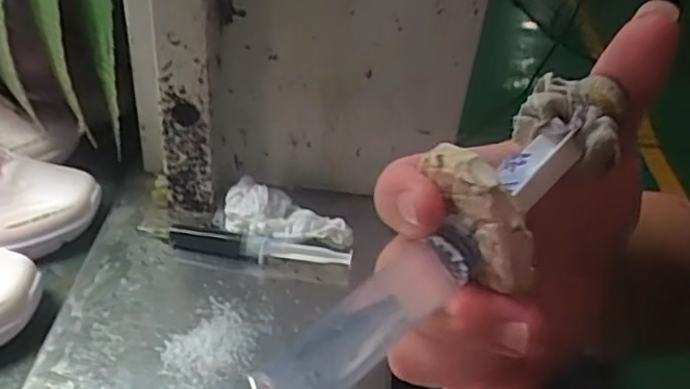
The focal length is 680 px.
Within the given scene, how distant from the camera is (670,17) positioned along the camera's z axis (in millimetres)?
201

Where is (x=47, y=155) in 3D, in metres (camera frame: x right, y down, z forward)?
(-0.263, -0.034, 0.597)

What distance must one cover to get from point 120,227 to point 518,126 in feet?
1.338

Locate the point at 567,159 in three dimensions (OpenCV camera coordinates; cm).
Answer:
(6.7, -1.1, 20.5)

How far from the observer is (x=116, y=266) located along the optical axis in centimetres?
51.2

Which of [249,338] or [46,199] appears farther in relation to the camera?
[46,199]

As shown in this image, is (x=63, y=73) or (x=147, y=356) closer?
(x=147, y=356)

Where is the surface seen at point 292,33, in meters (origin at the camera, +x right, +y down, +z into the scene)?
(-0.039, -0.120, 0.506)

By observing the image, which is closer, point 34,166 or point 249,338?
point 249,338

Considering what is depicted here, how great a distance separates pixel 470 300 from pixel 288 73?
0.372 meters

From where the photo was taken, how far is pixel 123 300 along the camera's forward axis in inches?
19.26

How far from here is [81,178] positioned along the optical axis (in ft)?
1.828

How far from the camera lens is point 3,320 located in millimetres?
461

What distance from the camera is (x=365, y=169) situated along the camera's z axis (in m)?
0.576

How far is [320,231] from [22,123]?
0.282m

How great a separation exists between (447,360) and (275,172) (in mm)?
411

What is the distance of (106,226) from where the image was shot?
54.6cm

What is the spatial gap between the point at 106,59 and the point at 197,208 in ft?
0.451

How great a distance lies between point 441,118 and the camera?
547 mm

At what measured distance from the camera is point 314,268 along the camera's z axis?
52.3 centimetres

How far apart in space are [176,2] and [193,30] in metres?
0.022
